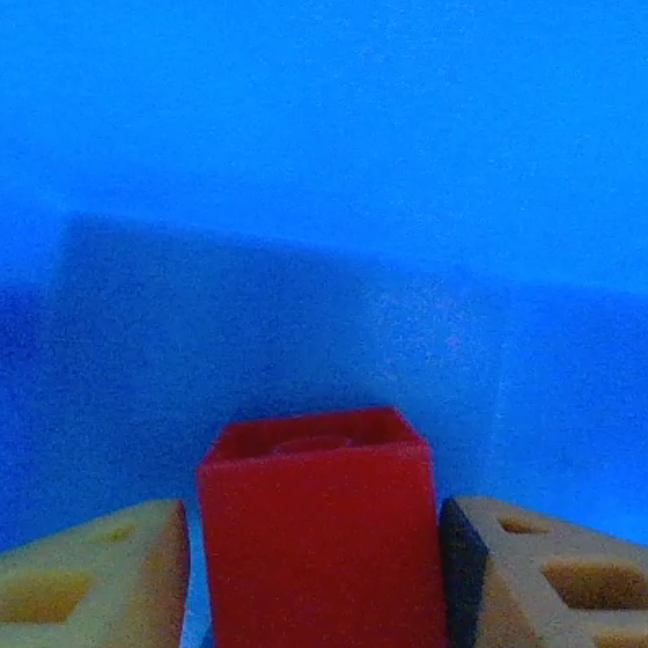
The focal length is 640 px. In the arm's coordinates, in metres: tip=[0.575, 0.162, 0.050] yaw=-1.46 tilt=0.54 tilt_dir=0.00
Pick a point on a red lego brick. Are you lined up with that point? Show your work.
Red lego brick: pixel (318, 502)
Spot straight below the gripper: (315, 533)
Error right in the image ≈ 0.000 m
Error up in the image ≈ 0.007 m
Image right, in the arm's axes = (cos(yaw), sin(yaw)) = (cos(-1.46), sin(-1.46)) = (0.111, -0.994)
Image up, in the arm's axes = (-sin(yaw), cos(yaw)) = (0.994, 0.111)
Move = error right * image right + error up * image up = 0.000 * (0.111, -0.994) + 0.007 * (0.994, 0.111) = (0.007, 0.001) m
Goal = tip + move = (0.575, 0.162) + (0.007, 0.001) = (0.582, 0.163) m
Distance to move = sqrt(0.007^2 + 0.001^2) = 0.007 m
Lined up (within 0.02 m)? 0.007 < 0.02, so yes
